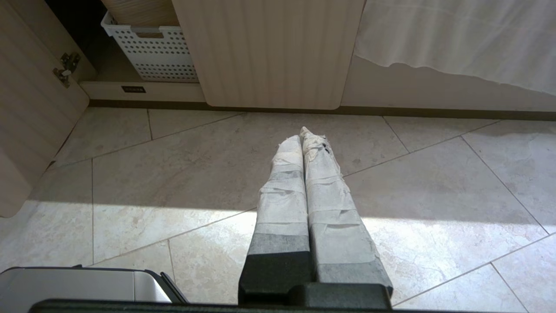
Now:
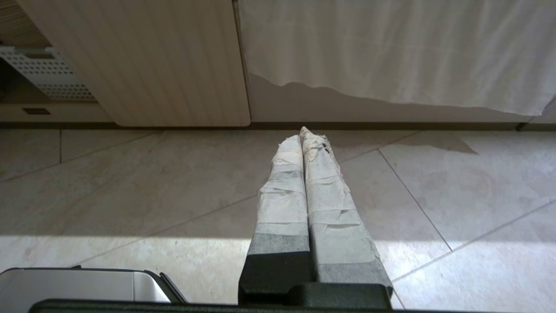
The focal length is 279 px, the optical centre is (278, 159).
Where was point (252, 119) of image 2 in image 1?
[341, 103]
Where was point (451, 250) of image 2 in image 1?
[549, 234]
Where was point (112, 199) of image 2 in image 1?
[208, 175]
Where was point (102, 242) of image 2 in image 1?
[204, 214]
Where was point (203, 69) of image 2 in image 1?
[313, 50]
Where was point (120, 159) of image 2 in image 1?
[210, 138]
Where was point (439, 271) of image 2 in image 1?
[539, 253]
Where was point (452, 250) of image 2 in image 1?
[550, 234]
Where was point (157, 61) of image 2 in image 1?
[272, 40]
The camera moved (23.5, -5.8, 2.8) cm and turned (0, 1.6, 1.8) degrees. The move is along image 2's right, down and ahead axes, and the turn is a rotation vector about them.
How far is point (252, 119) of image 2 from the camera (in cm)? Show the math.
Same point in image 1: (341, 103)
Lens distortion: small
Corrected for the turn = (341, 103) rotated by (0, -1.6, -1.8) degrees = (331, 102)
Shift in x = 331 − 252 = 79 px
Pixels from centre = 331 − 278 = 53 px
Depth = (focal length × move right − pixels from centre × move ahead) ÷ shift = (279 × 23.5 − 53 × 2.8) ÷ 79 = (6556.5 − 148.4) ÷ 79 = 6408.1 ÷ 79 = 81.1 cm
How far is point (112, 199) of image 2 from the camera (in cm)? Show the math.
Same point in image 1: (208, 175)
Lens distortion: small
Corrected for the turn = (208, 175) rotated by (0, -1.6, -1.8) degrees = (200, 177)
Shift in x = 200 − 112 = 88 px
Pixels from centre = 200 − 278 = -78 px
Depth = (focal length × move right − pixels from centre × move ahead) ÷ shift = (279 × 23.5 − (-78) × 2.8) ÷ 88 = (6556.5 − (-218.4)) ÷ 88 = 6774.9 ÷ 88 = 77.0 cm
